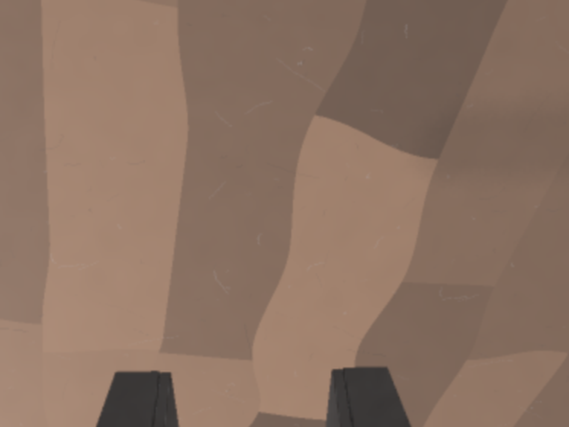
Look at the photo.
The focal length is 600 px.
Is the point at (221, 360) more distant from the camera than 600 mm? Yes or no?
No.
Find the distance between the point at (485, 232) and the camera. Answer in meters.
0.255 m.
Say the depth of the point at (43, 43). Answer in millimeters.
191 mm.
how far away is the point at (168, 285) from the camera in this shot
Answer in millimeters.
252 mm.
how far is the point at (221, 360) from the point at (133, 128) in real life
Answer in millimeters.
125 mm.
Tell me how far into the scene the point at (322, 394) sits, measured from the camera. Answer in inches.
11.9 in.
